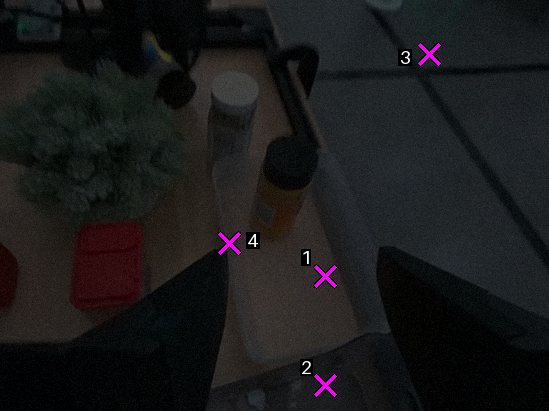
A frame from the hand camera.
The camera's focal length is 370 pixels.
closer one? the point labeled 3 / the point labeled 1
The point labeled 1
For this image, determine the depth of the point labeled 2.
31.6 centimeters
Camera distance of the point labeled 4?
37.2 centimeters
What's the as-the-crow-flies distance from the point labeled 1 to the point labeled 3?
222.4 centimeters
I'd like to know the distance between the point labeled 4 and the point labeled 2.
15.5 centimeters
